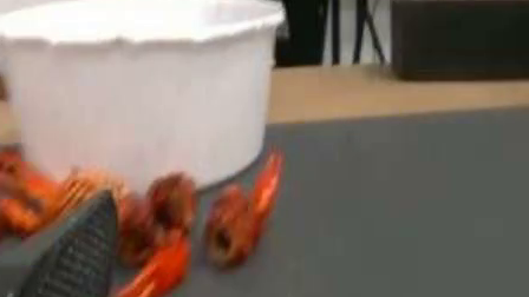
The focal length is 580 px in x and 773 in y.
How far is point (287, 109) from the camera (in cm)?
60.6
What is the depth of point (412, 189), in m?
0.414
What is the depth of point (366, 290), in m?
0.300
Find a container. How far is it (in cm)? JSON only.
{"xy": [137, 87], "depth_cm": 36.5}
